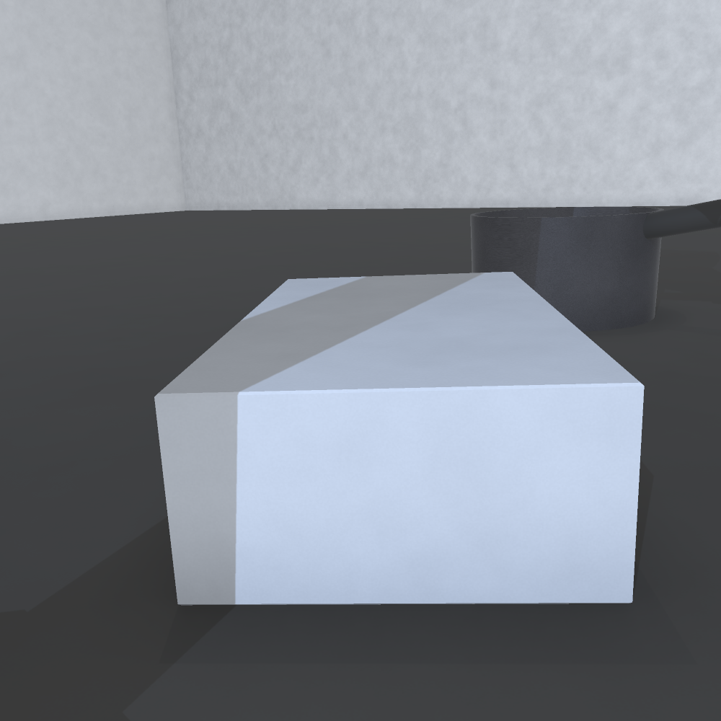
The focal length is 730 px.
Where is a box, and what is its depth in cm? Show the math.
Location: (402, 450)
Edges: (159, 439), (641, 437)
Apparent size = sqrt((641 - 159)^2 + (439 - 437)^2) = 482 px
Real size ≈ 14.3 cm
Depth = focal length * real size / apparent size = 730 * 14.3 / 482 = 21.7 cm
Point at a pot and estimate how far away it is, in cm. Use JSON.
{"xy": [587, 256], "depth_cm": 59.8}
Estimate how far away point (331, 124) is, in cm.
335.6
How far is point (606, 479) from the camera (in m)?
0.217
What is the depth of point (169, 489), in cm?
22.6
